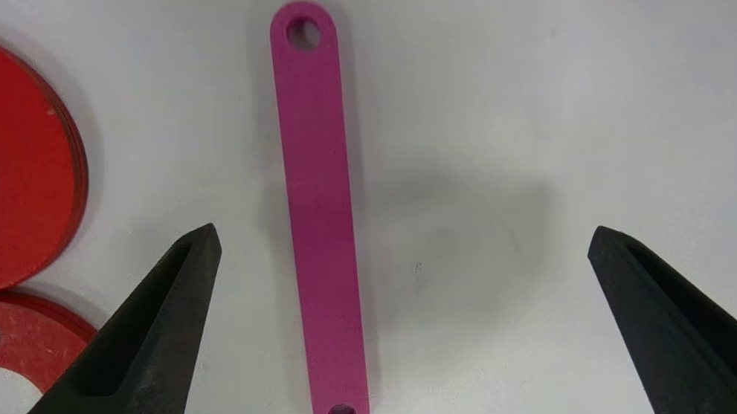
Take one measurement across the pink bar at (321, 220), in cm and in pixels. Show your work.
Physical size ≈ 1.8 cm
Edges: (290, 223), (352, 218)
Apparent size = √((352 - 290)² + (223 - 218)²) = 62 px
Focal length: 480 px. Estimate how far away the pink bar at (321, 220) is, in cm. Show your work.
Distance from the camera = focal length · physical size / apparent size = 480 · 1.8 / 62 = 13.9 cm
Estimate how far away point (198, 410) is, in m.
0.15
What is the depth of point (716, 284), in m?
0.17
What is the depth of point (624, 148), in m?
0.15
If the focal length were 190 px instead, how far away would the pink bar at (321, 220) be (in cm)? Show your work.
Distance from the camera = focal length · physical size / apparent size = 190 · 1.8 / 62 = 5.5 cm
